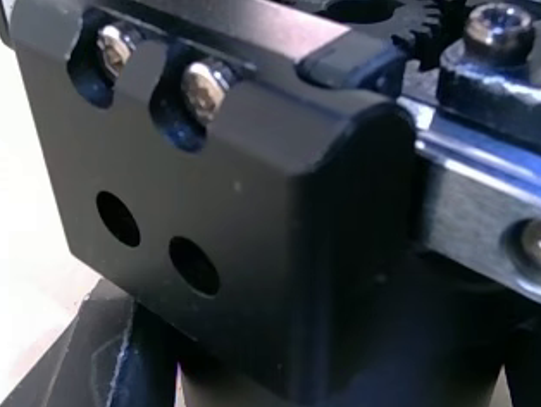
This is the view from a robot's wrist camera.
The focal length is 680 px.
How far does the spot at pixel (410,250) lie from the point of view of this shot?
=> 6 centimeters.
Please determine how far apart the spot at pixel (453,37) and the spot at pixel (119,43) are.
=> 3 centimeters.
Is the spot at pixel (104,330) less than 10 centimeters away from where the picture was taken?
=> Yes.
